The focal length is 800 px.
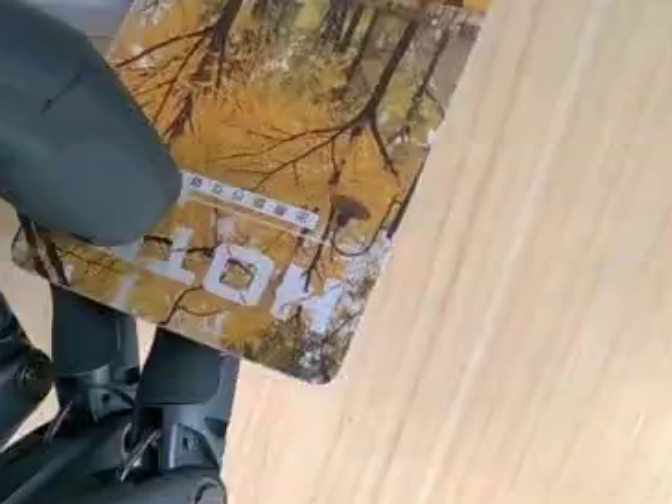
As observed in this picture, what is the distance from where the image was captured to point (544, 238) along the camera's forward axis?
0.237m

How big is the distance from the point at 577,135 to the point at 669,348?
8.5cm

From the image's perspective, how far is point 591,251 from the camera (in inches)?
9.70

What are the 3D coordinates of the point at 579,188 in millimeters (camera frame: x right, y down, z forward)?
(63, -16, 237)

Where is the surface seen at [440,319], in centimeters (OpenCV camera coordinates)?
(2.7, 1.9, 22.9)

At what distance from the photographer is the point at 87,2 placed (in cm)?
14.4

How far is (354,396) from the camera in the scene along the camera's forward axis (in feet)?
0.733

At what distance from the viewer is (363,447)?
23.0 cm

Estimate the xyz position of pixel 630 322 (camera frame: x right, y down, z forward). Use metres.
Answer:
(0.086, 0.022, 0.262)

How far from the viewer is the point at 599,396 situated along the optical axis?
26.7 centimetres

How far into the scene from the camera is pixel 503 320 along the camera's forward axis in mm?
239

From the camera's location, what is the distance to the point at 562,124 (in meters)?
0.228

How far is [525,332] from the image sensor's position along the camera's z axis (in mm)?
245
